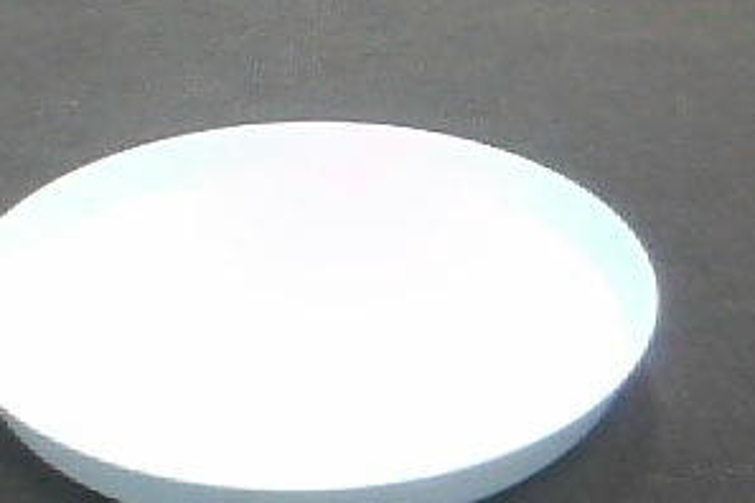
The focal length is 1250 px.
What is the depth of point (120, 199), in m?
0.40
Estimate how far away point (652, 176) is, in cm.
43.0
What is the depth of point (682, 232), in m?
0.39
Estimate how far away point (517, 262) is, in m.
0.37
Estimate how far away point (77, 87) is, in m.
0.52
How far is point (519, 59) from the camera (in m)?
0.54
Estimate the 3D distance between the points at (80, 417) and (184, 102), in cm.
21.2
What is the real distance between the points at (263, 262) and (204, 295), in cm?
2.4
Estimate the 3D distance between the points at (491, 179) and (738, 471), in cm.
13.2
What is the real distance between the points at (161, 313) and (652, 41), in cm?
30.1
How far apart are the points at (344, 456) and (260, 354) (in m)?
0.05
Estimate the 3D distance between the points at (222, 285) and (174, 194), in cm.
5.6
